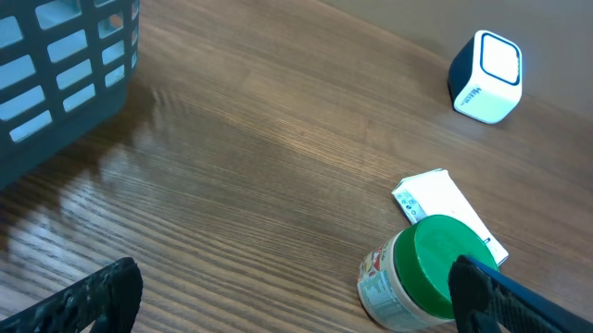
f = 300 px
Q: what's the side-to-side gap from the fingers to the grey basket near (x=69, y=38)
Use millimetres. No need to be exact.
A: Left 133 mm
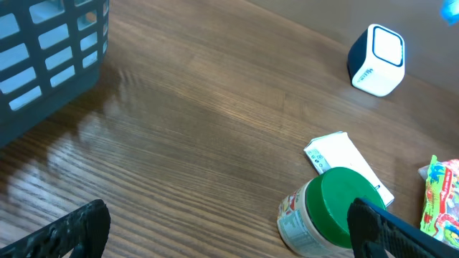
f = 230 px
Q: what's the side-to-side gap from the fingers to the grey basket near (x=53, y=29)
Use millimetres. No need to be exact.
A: Left 136 mm
